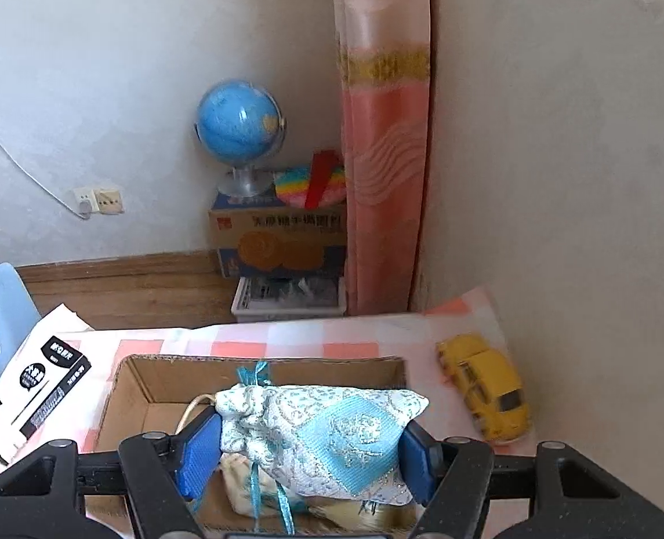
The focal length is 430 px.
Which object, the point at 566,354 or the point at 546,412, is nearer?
the point at 566,354

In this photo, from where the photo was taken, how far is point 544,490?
6.6 cm

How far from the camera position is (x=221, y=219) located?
3.318 feet

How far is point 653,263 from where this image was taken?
0.197 meters

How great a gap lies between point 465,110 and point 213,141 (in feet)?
1.997

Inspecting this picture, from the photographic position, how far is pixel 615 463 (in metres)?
0.213

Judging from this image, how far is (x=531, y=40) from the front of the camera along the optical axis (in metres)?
0.318

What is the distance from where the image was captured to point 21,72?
92.8 centimetres

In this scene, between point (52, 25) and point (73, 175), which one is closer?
point (52, 25)

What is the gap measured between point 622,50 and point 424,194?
62.2cm

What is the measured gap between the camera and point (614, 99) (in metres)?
0.218

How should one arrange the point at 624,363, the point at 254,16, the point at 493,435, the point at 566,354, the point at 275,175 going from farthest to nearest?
the point at 275,175, the point at 254,16, the point at 493,435, the point at 566,354, the point at 624,363

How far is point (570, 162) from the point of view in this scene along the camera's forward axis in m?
0.287

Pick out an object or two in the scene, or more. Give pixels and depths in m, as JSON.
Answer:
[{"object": "yellow toy car", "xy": [487, 392], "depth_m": 0.330}, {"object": "open cardboard box", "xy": [188, 381], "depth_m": 0.336}]

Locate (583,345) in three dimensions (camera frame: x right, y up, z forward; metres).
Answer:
(0.185, -0.050, 0.275)

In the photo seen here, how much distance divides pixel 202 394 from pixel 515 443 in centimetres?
27.5

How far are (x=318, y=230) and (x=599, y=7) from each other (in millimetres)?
845

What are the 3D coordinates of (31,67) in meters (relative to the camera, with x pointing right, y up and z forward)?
(-0.846, 0.618, 0.924)
